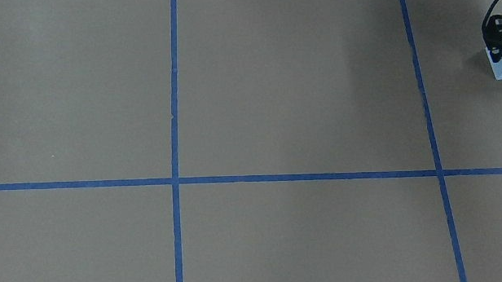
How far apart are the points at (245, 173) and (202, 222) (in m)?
0.099
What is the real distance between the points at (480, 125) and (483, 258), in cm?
21.0
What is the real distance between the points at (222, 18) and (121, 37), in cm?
17.6
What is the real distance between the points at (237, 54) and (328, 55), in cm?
15.2
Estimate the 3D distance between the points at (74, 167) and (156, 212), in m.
0.141
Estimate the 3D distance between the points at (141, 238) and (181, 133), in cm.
16.9
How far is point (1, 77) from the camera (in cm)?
88.8
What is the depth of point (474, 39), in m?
0.963
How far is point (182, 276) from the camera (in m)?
0.782
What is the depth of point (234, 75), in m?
0.913
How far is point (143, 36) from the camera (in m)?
0.934
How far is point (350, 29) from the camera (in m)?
0.964
